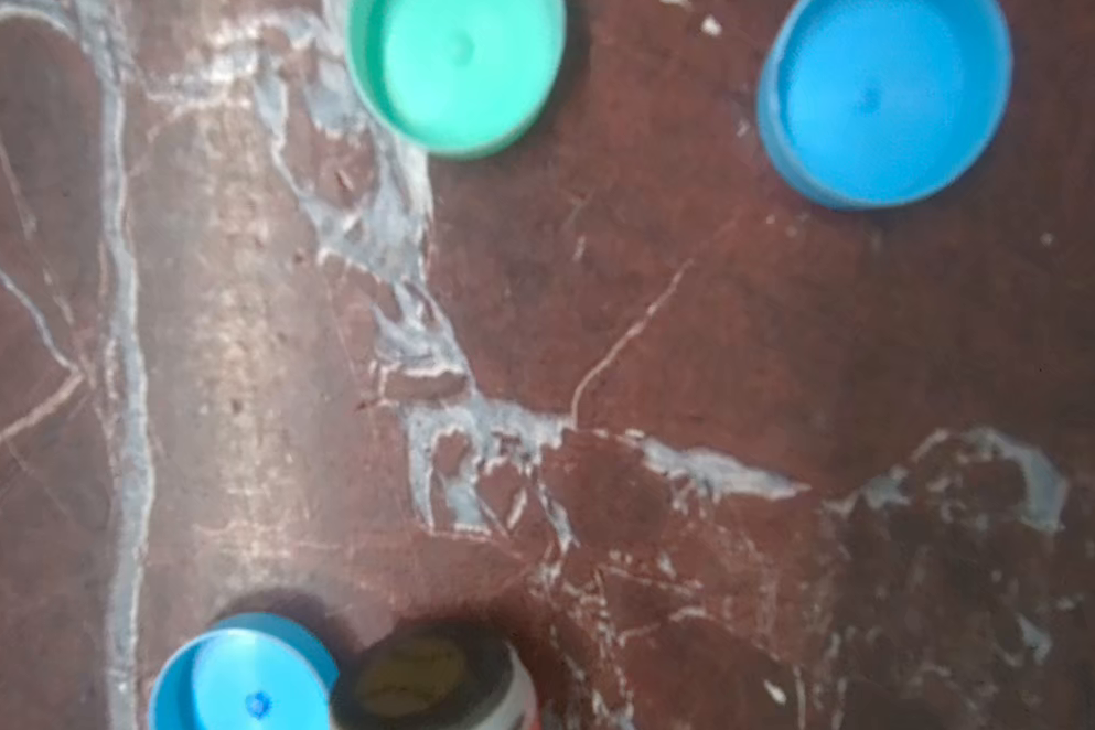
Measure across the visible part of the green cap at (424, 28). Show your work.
Real size ≈ 2.8 cm
Opposite edges: (346, 28), (566, 28)
Apparent size = 566 - 346 = 220 px
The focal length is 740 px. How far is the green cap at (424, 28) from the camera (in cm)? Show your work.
Distance from the camera = focal length × real size / apparent size = 740 × 2.8 / 220 = 9.4 cm
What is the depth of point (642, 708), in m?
0.107
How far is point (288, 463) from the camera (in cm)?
10.7
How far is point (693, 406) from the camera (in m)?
0.101
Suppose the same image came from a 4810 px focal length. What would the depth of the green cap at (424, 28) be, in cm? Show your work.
Distance from the camera = focal length × real size / apparent size = 4810 × 2.8 / 220 = 61.2 cm
